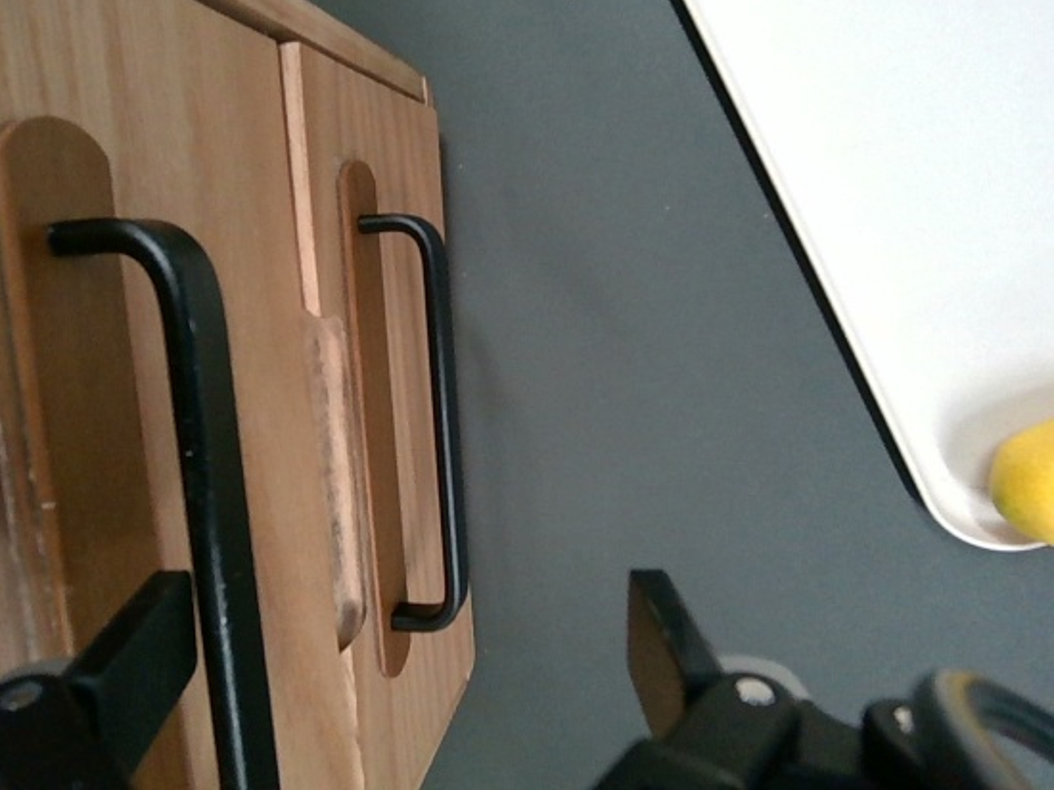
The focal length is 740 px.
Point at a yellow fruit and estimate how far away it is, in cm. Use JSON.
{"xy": [1022, 472], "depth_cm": 31.4}
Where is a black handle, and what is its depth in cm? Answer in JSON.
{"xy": [422, 618], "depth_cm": 29.7}
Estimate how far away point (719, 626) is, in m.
0.40
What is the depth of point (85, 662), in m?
0.11
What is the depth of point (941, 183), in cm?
33.8
